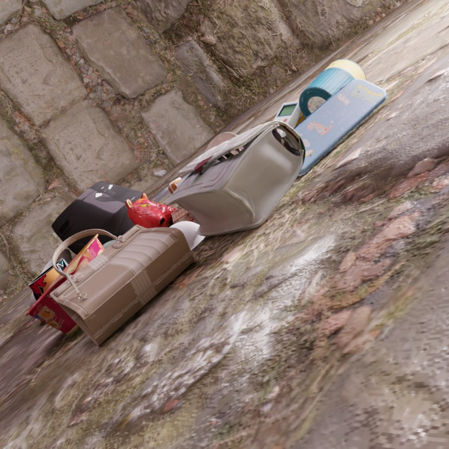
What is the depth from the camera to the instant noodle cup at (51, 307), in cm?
94.7
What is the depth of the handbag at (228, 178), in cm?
80.8
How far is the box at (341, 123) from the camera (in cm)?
86.8
